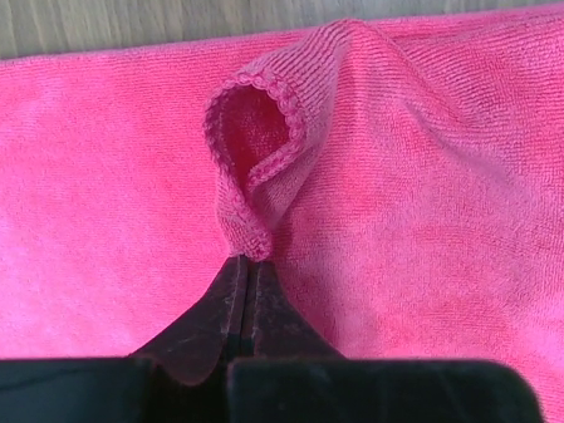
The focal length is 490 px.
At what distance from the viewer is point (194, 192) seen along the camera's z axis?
193mm

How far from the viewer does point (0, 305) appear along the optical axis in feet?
0.790

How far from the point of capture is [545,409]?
0.177 meters

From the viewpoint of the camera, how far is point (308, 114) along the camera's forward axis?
13.3cm

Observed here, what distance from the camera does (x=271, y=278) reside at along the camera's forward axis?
123 millimetres

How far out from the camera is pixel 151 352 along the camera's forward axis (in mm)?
80

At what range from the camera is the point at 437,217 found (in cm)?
16.5

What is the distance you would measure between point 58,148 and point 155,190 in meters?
0.045

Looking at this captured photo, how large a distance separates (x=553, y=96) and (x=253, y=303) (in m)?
0.108

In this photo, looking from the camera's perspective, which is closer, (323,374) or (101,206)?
(323,374)

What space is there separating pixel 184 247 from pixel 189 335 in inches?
4.70

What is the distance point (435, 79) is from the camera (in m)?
0.150

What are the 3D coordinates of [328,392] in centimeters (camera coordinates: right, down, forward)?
(0.3, 1.2, 3.2)

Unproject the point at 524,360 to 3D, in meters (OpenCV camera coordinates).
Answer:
(0.085, 0.053, 0.173)

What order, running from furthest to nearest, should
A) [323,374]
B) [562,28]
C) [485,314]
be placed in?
[485,314]
[562,28]
[323,374]

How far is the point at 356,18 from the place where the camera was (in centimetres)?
16.4

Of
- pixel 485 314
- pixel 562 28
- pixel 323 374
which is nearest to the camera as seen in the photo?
pixel 323 374

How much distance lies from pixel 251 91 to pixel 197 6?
0.194 ft

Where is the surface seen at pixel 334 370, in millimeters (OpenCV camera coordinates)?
(4, 11, 33)

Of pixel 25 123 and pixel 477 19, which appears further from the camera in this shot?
pixel 25 123

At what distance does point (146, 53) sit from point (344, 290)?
11.4 centimetres

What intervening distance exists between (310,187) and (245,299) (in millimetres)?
67
